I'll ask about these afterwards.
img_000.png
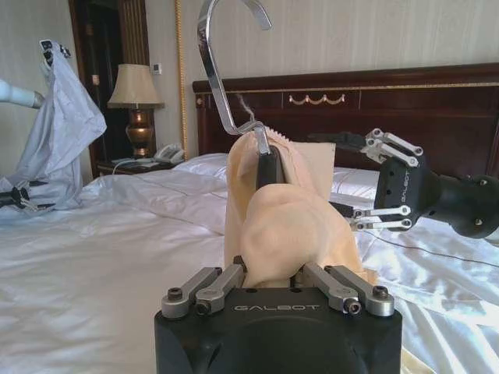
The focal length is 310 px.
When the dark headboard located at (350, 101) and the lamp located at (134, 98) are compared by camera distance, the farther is the lamp.
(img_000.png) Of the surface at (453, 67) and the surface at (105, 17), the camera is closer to the surface at (453, 67).
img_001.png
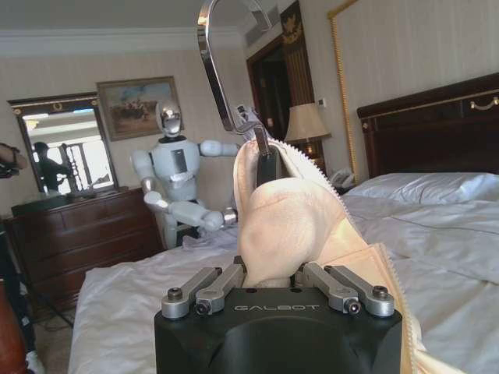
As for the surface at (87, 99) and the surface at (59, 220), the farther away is the surface at (87, 99).
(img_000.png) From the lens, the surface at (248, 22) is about 2.02 m away.
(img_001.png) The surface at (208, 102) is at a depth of 3.71 m.
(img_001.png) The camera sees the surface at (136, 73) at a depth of 3.33 m.
